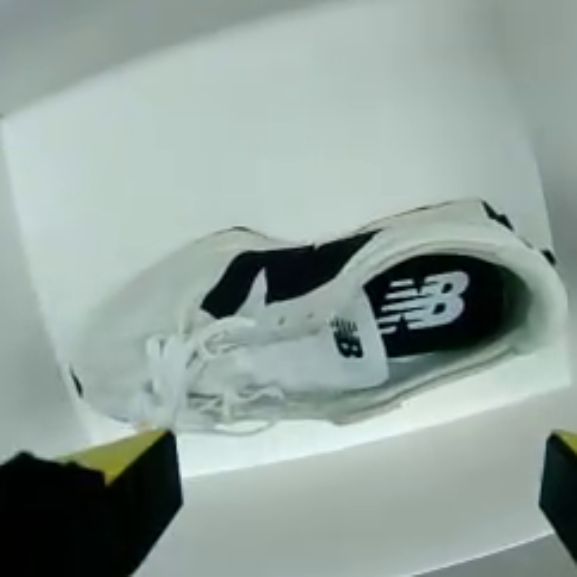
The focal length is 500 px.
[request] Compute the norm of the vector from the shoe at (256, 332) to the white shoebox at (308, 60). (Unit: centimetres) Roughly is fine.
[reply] Estimated: 17 centimetres.
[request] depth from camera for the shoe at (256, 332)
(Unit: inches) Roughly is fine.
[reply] Around 9 inches.
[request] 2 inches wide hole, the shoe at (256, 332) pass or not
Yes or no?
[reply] no
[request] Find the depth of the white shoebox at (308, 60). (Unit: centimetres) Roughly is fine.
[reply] Close to 30 centimetres.
